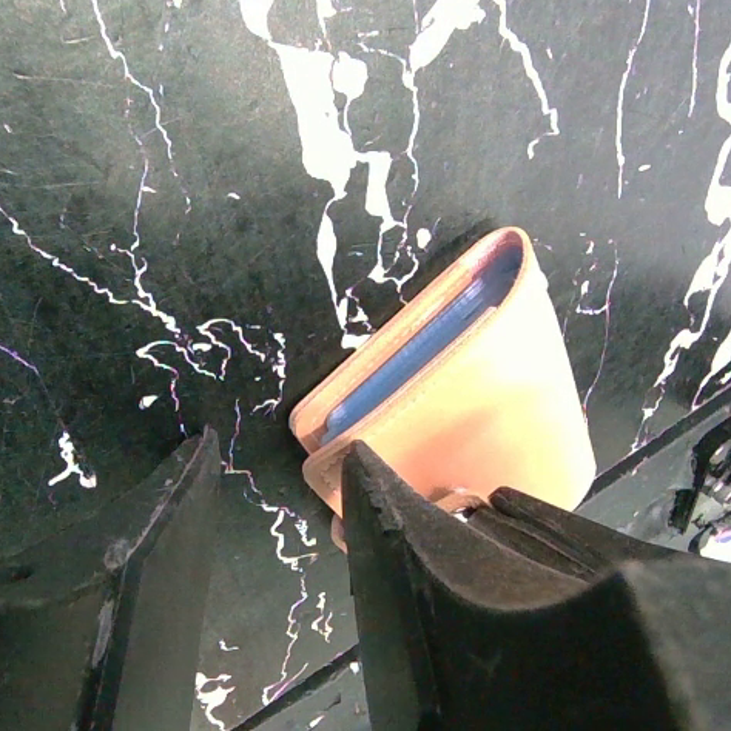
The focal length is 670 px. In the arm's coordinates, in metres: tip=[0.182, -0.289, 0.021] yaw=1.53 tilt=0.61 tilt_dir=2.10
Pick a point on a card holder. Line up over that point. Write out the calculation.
Card holder: pixel (452, 392)
Where the gripper would land: (255, 427)
Gap right in the picture ≈ 0.042 m
Gap up in the picture ≈ 0.007 m
Picture right, in the arm's axes = (cos(yaw), sin(yaw)) = (cos(1.53), sin(1.53)) = (0.041, 0.999)
Picture up, in the arm's axes = (-sin(yaw), cos(yaw)) = (-0.999, 0.041)
Move = gap right * picture right + gap up * picture up = 0.042 * (0.041, 0.999) + 0.007 * (-0.999, 0.041) = (-0.005, 0.042) m
New position = tip + move = (0.182, -0.289) + (-0.005, 0.042) = (0.177, -0.247) m
Length of the move = sqrt((-0.005)^2 + 0.042^2) = 0.042 m
Already lined up (within 0.02 m)? 0.042 >= 0.02, so no
